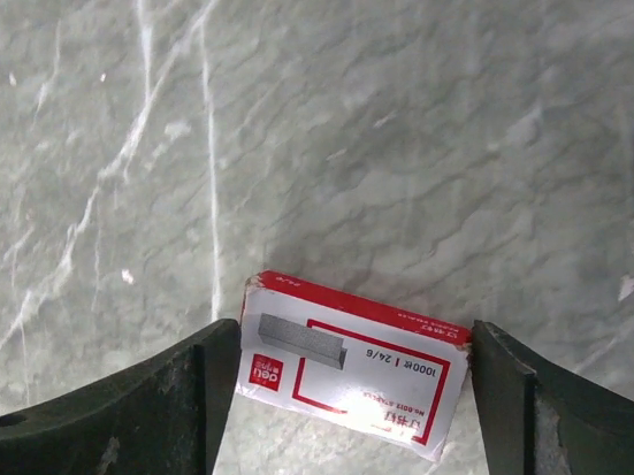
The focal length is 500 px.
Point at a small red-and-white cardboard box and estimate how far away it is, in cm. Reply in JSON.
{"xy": [352, 361], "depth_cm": 15.0}
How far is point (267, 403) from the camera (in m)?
0.158
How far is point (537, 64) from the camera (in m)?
0.134
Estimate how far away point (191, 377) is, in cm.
11.3
